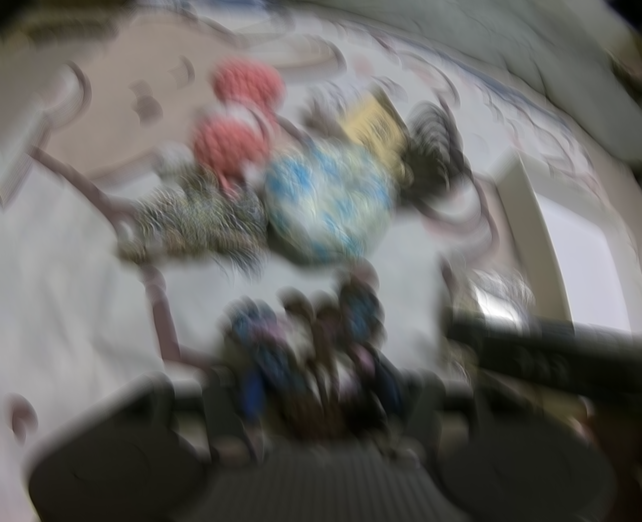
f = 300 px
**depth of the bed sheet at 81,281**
16 centimeters.

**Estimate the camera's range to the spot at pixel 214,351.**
17 centimeters.

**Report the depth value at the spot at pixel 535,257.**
23 centimeters.

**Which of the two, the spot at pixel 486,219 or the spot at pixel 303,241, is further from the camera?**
The spot at pixel 486,219.

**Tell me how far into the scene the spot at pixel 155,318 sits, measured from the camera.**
17 centimeters.

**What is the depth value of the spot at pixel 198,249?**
18 centimeters.

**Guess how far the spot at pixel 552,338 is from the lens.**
8 centimeters.

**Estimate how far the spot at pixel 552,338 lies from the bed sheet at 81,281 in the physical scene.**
26 centimeters.

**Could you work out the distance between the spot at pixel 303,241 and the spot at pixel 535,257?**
22 centimeters.

